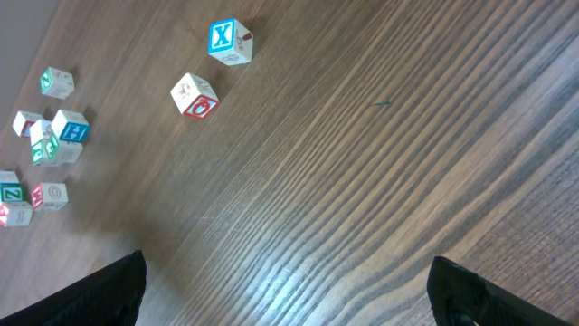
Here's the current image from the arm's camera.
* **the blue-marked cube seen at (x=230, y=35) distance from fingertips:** 9.0 inches
